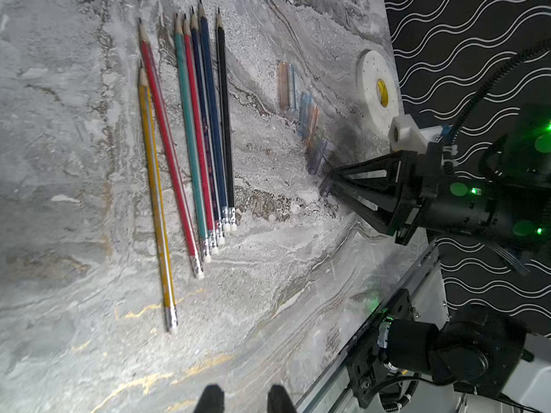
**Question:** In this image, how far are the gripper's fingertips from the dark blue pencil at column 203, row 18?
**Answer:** 276 mm

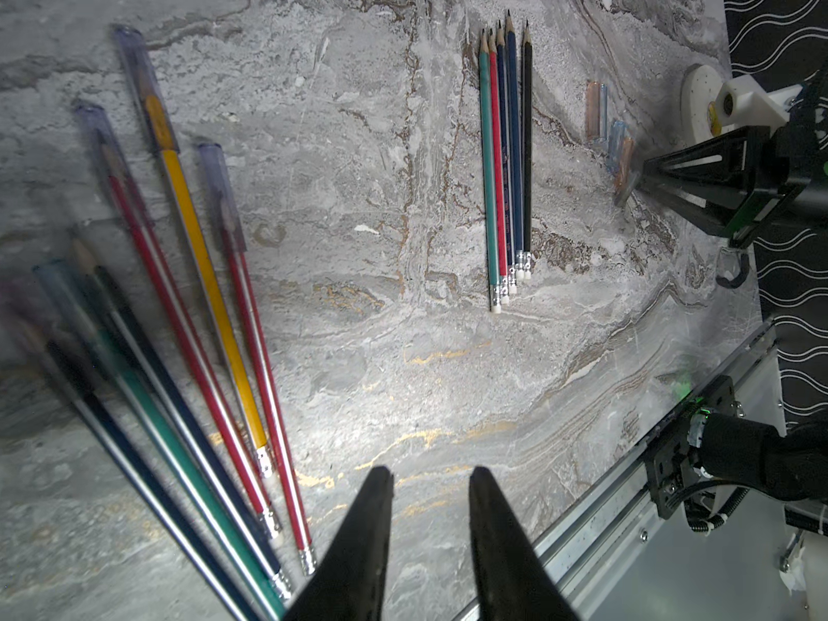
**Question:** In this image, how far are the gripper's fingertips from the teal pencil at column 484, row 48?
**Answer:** 261 mm

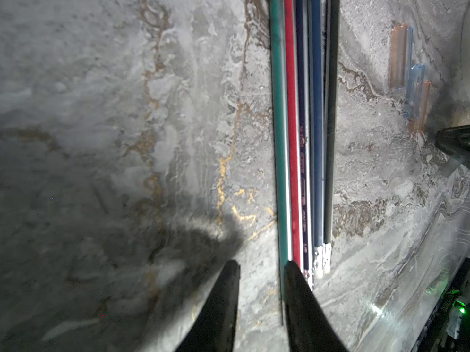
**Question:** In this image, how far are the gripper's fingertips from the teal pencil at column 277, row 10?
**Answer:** 119 mm

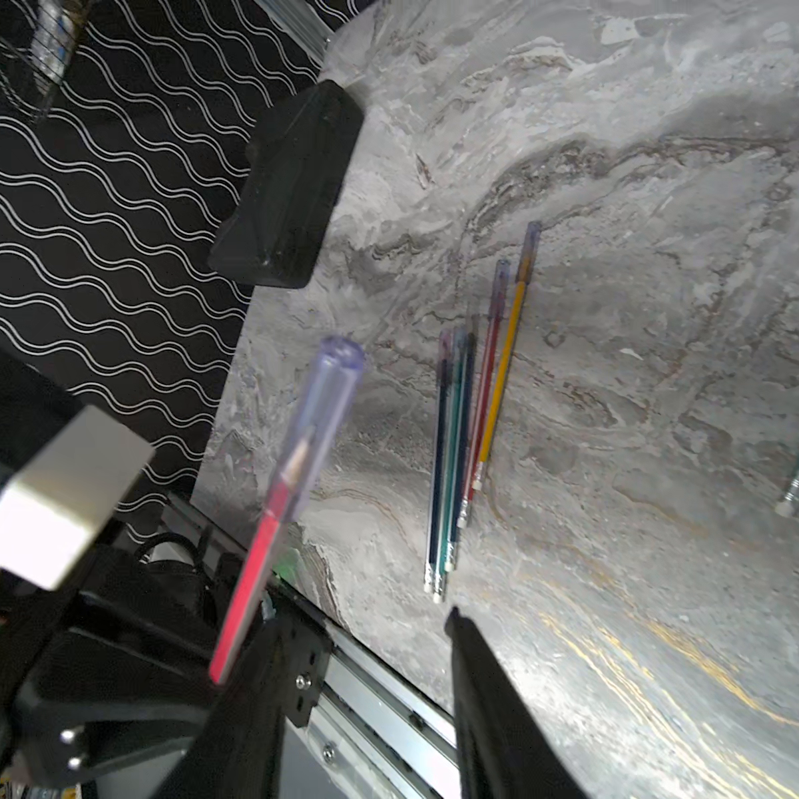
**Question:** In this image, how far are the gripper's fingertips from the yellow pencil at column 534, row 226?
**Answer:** 325 mm

